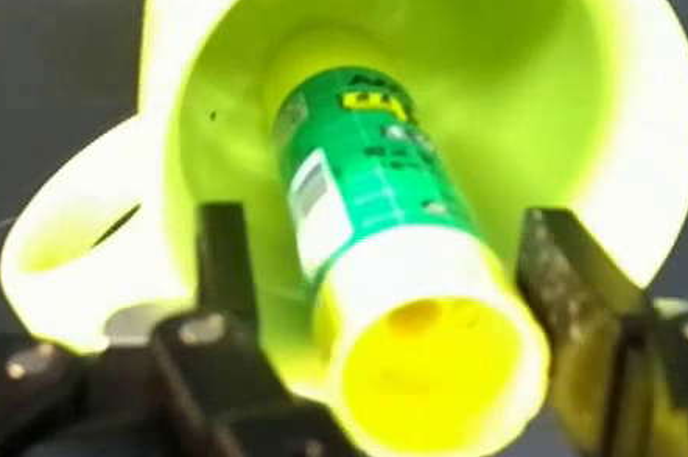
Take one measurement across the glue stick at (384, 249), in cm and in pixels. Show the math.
Actual size ≈ 2.7 cm
Edges: (311, 291), (466, 205)
Apparent size = √((466 − 311)² + (291 − 205)²) = 177 px
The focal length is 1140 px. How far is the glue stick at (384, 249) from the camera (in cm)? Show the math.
Distance = focal length × actual size / apparent size = 1140 × 2.7 / 177 = 17.4 cm
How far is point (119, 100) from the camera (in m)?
0.269
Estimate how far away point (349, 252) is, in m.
0.165
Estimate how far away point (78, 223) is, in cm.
23.1
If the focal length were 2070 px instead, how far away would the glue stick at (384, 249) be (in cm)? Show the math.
Distance = focal length × actual size / apparent size = 2070 × 2.7 / 177 = 31.6 cm
